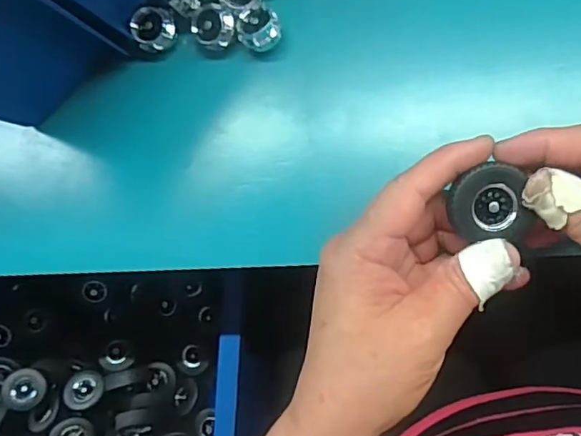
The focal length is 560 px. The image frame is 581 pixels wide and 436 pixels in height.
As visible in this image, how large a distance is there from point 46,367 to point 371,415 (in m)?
0.43

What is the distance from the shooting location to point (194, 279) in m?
0.55

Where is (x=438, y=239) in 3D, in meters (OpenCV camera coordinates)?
(0.073, 0.010, 0.265)

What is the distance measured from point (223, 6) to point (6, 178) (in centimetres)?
16.4

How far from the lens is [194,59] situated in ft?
1.14

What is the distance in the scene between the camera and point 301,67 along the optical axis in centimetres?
33.0

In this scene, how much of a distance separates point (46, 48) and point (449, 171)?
0.716ft

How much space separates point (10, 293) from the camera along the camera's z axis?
593mm

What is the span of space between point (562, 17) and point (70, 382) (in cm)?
50.8

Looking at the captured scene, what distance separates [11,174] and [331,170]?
0.19m

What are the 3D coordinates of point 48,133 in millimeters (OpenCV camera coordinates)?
(-141, -51, 376)

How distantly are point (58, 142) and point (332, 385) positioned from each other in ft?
0.79

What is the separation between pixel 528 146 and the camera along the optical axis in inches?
9.00

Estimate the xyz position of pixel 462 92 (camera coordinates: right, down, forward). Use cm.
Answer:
(9.7, -7.0, 30.4)

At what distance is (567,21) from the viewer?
295 mm

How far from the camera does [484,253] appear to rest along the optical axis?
22.9 cm

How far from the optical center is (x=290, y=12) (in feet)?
1.09

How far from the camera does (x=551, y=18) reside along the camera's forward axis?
29.8 cm
